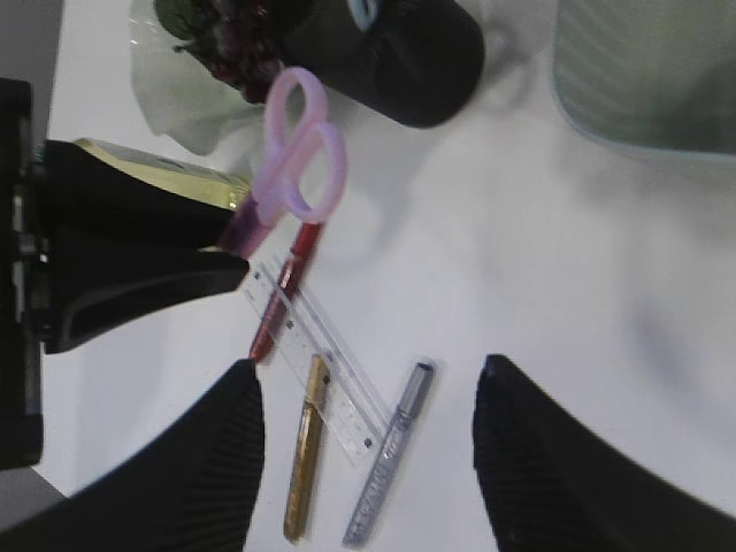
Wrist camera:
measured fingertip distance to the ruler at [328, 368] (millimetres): 287
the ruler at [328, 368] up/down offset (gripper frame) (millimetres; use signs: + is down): 167
